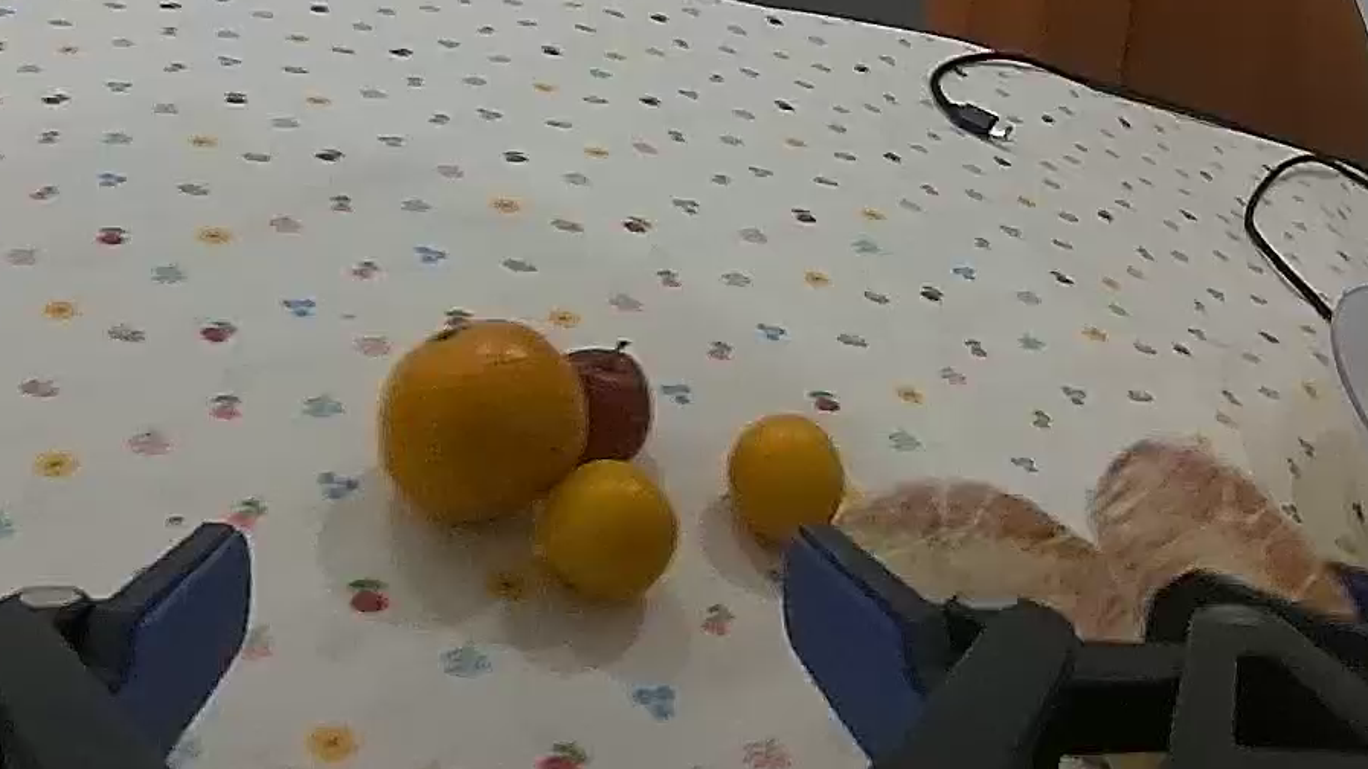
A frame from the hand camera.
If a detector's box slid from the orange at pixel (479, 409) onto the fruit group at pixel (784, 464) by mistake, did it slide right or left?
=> Right
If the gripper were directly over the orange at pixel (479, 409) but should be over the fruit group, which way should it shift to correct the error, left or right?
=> Right
